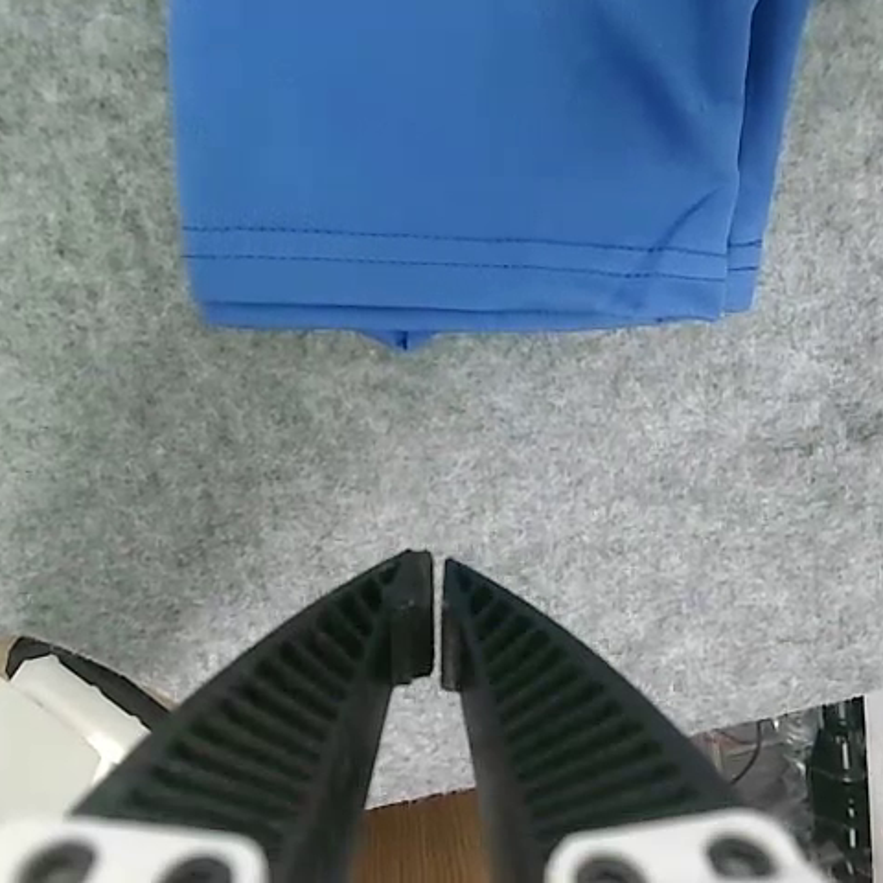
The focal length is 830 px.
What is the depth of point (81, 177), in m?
0.213
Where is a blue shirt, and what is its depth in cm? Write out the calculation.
Pixel: (475, 149)
Endpoints: (175, 174), (775, 174)
Size in the image = 775 − 175 = 600 px
Physical size ≈ 15.1 cm
Depth = focal length × physical size / size in the image = 830 × 15.1 / 600 = 20.9 cm
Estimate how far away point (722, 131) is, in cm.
20.6
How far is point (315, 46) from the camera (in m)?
0.191
